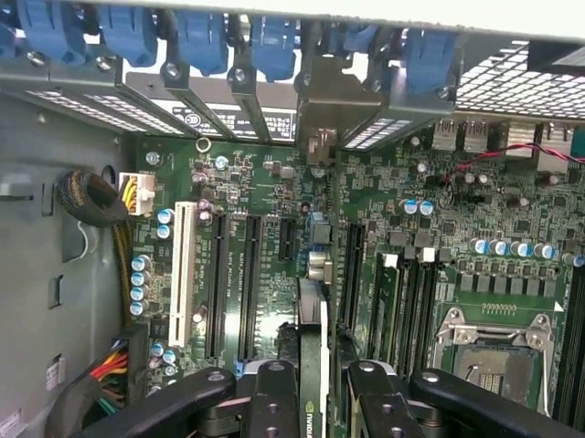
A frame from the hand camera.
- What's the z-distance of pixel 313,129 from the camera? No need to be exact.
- 16 centimeters
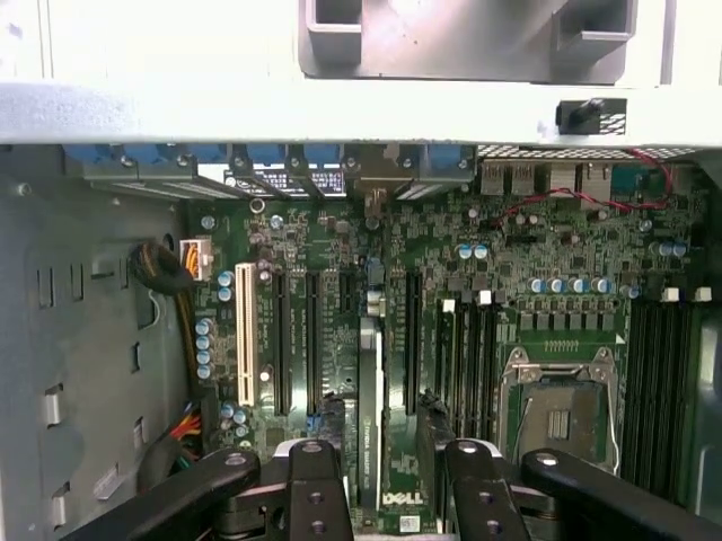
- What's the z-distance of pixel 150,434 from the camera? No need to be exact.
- 23 centimeters
